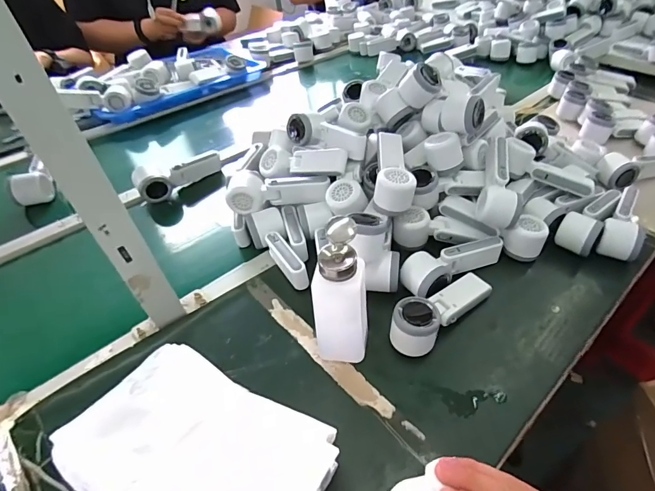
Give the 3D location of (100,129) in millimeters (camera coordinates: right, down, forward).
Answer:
(-559, -289, 1066)

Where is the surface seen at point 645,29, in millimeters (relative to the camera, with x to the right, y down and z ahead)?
(966, -656, 1112)

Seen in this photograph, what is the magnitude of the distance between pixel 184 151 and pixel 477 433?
1055 mm

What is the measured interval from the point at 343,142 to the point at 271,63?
30.86 inches

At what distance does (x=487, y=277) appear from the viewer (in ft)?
1.89

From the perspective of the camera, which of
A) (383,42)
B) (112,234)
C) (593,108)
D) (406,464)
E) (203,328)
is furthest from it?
(383,42)

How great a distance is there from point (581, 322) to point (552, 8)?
112.2 centimetres

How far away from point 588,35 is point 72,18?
1.66 metres

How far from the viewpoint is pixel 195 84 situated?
3.662 feet

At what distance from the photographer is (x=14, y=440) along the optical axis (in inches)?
18.60

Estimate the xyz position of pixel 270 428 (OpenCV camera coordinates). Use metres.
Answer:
(-0.056, 0.186, 0.411)

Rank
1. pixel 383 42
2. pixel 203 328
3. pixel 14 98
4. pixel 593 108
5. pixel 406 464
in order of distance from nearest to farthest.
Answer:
pixel 14 98
pixel 406 464
pixel 203 328
pixel 593 108
pixel 383 42

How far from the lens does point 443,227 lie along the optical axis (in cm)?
61.8

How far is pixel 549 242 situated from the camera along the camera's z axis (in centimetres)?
59.2

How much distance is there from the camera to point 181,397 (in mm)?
432

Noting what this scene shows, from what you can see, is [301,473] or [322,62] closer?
[301,473]

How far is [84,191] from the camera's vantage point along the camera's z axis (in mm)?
419

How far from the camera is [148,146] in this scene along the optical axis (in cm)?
112.8

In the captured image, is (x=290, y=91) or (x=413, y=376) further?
(x=290, y=91)

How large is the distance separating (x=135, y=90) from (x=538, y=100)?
3.384 feet

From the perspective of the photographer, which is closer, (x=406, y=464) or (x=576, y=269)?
(x=406, y=464)

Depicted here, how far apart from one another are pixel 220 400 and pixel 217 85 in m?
0.96

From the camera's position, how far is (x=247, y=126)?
1382mm
